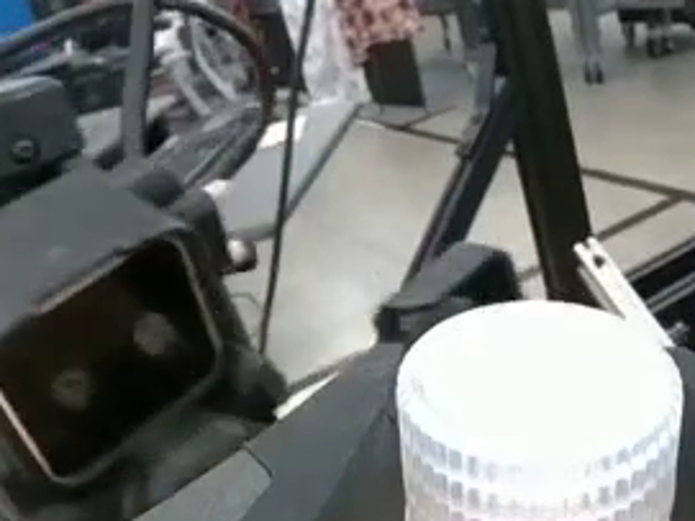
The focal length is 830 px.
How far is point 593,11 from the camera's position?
14.393ft

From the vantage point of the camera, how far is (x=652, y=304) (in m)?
0.650

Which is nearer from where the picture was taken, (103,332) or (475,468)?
(475,468)

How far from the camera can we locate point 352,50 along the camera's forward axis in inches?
190.24

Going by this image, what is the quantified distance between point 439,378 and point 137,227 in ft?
0.310

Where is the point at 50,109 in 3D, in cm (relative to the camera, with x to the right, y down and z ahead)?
(-7.4, -3.8, 22.0)

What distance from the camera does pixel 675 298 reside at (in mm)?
649

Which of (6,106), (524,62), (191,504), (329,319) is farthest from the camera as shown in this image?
(329,319)

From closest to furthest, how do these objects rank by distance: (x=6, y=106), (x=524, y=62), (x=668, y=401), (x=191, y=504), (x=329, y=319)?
(x=191, y=504) → (x=668, y=401) → (x=6, y=106) → (x=524, y=62) → (x=329, y=319)

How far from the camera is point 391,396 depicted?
9.2 centimetres

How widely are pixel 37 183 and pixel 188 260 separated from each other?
0.067 meters

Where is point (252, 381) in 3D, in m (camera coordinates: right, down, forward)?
(-0.021, 0.027, 0.193)

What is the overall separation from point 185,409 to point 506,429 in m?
0.114

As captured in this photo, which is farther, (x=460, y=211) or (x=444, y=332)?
(x=460, y=211)

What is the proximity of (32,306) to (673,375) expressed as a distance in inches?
4.63

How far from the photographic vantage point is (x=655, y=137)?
136.21 inches

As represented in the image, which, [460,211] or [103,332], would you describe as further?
[460,211]

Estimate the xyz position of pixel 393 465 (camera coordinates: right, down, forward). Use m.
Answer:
(0.005, 0.023, 0.092)

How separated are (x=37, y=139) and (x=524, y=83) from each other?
393mm

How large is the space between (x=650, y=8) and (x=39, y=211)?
4535 mm

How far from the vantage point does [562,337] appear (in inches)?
3.83

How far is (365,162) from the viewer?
425.5 cm

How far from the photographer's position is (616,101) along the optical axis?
4067mm
